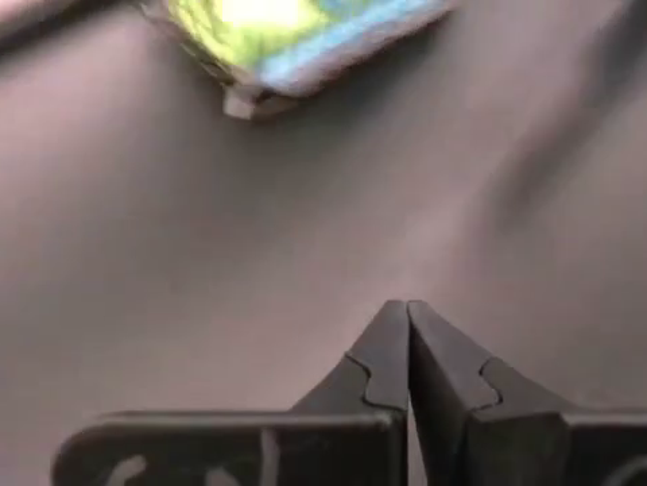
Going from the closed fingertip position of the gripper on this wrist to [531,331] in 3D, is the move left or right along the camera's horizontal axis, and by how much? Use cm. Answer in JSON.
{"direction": "right", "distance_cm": 10.2}

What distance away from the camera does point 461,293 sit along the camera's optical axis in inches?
10.12

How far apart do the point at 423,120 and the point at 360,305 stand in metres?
0.16

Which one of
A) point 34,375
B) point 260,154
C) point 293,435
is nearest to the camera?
point 293,435

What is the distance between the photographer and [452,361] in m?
0.07

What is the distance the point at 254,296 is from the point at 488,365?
20.2 cm

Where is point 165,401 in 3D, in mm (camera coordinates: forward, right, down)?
(232, -81, 82)

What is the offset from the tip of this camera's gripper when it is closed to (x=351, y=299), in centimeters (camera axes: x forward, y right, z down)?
(14.9, -0.4, 1.3)

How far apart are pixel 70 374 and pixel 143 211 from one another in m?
0.10

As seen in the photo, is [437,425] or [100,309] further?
[100,309]

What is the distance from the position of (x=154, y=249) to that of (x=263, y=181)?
0.263 feet

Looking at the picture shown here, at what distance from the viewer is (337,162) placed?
0.31m

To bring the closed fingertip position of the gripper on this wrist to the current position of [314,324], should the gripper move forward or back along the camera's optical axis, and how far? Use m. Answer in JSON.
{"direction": "forward", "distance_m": 0.142}

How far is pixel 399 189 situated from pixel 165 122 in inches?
6.80

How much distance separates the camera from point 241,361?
24.1 cm

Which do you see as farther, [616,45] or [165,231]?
[616,45]

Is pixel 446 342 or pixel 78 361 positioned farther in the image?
pixel 78 361

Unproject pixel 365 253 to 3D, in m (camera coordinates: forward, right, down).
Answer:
(0.271, 0.027, 0.006)

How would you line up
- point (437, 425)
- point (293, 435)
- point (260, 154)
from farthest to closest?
point (260, 154) > point (437, 425) > point (293, 435)

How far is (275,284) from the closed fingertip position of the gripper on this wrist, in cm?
16.2

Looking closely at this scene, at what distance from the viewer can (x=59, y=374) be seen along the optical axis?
0.24 m

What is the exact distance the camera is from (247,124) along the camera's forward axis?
1.055ft

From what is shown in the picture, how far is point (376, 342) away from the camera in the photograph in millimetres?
80

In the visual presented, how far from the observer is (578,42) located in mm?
367

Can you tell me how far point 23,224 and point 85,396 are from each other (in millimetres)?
118

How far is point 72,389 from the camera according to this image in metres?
0.24

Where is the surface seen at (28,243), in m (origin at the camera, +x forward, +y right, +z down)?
(0.275, -0.174, 0.000)
